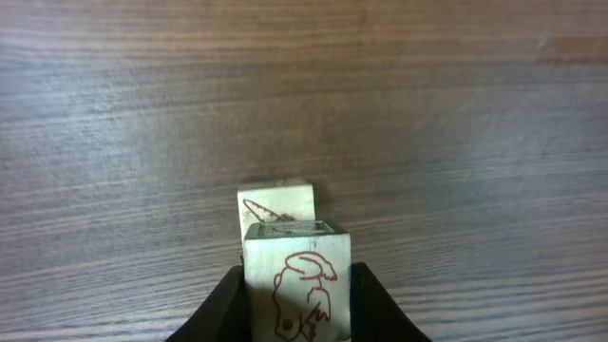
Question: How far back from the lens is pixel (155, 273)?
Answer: about 147 mm

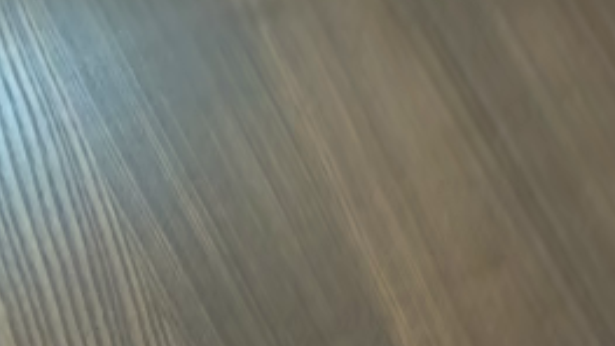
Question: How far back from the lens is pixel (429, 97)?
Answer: about 503 mm

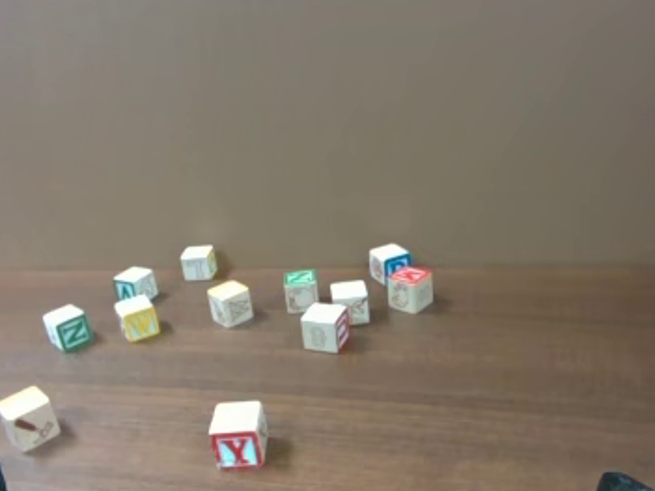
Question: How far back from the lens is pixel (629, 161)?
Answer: about 559 mm

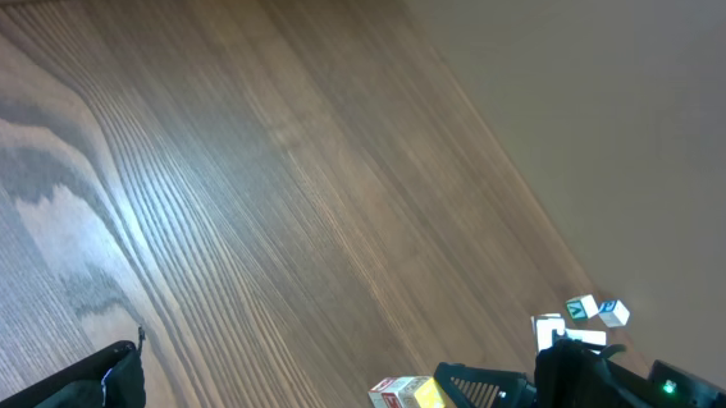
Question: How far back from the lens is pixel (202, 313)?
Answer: about 406 mm

